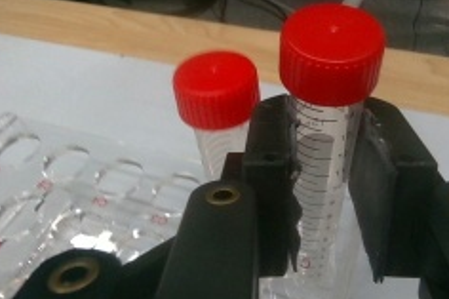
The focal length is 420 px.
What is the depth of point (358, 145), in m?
0.090
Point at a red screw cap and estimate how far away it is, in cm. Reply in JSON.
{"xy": [333, 37], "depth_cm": 6.7}
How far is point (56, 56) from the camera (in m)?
0.337
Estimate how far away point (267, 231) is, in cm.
7.6
